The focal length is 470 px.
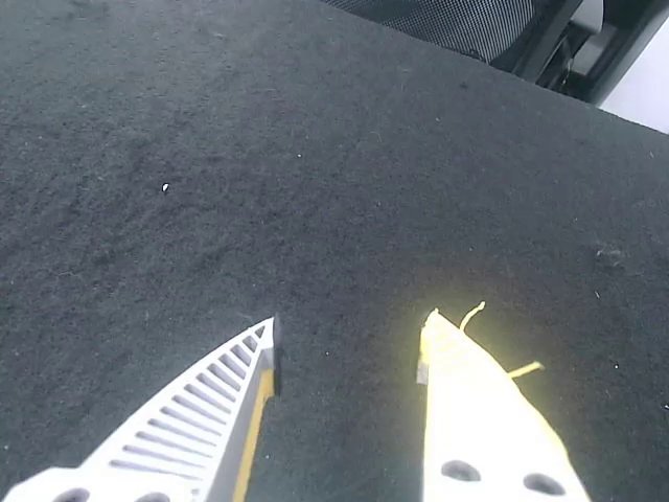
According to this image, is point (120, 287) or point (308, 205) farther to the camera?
point (308, 205)

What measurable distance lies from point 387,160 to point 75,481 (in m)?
0.234

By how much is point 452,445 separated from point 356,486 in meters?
0.107

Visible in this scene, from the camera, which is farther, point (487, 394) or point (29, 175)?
point (29, 175)

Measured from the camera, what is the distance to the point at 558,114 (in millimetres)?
341

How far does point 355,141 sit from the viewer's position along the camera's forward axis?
280 millimetres

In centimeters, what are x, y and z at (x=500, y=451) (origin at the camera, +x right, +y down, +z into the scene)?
(3.0, 3.4, 8.0)

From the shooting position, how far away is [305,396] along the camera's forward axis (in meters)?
0.187

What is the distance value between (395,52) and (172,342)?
0.260 meters

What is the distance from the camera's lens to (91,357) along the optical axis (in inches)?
7.06

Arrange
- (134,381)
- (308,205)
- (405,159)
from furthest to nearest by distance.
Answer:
(405,159), (308,205), (134,381)

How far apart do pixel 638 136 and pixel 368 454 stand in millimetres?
313

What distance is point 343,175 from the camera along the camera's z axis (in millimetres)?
262

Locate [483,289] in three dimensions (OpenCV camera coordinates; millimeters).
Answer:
(80, 22, 236)

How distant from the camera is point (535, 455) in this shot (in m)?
0.079

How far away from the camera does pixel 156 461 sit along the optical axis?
79 mm

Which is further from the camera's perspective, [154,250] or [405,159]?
[405,159]

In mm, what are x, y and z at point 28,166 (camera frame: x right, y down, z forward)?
(-138, -36, 224)

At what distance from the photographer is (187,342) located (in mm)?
190

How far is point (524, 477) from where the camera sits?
2.92 inches

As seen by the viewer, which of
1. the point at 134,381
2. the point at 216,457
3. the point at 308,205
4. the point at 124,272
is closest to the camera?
the point at 216,457

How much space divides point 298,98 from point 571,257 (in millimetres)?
182

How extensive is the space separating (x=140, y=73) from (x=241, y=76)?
0.191 ft
